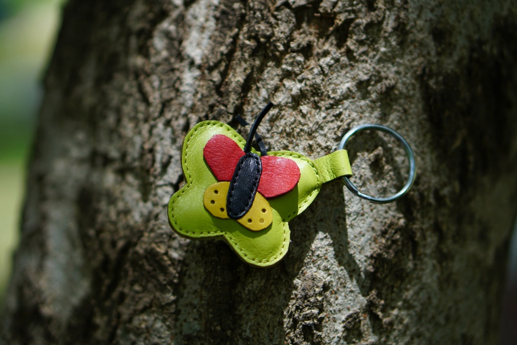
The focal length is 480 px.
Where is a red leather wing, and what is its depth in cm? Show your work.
Position in the image: (222, 156)
Opposite edges: (219, 134), (226, 180)
Size in pixels = √((226 − 219)² + (180 − 134)²) = 47 px
Actual size ≈ 1.9 cm
Depth = focal length × actual size ÷ size in pixels = 480 × 1.9 ÷ 47 = 19.4 cm
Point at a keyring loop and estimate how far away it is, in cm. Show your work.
Position in the image: (406, 149)
Opposite edges: (365, 124), (394, 200)
Size in pixels = √((394 − 365)² + (200 − 124)²) = 81 px
Actual size ≈ 3.5 cm
Depth = focal length × actual size ÷ size in pixels = 480 × 3.5 ÷ 81 = 20.7 cm
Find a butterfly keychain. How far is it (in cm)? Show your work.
Position in the image: (256, 187)
Opposite edges: (169, 201), (413, 164)
Size in pixels = √((413 − 169)² + (201 − 164)²) = 247 px
Actual size ≈ 9.9 cm
Depth = focal length × actual size ÷ size in pixels = 480 × 9.9 ÷ 247 = 19.2 cm
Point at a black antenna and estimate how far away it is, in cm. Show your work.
Position in the image: (256, 126)
Opposite edges: (244, 151), (269, 102)
Size in pixels = √((269 − 244)² + (151 − 102)²) = 55 px
Actual size ≈ 2.2 cm
Depth = focal length × actual size ÷ size in pixels = 480 × 2.2 ÷ 55 = 19.2 cm
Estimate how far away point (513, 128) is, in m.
0.26
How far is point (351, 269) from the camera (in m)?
0.21
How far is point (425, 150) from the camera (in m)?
0.23
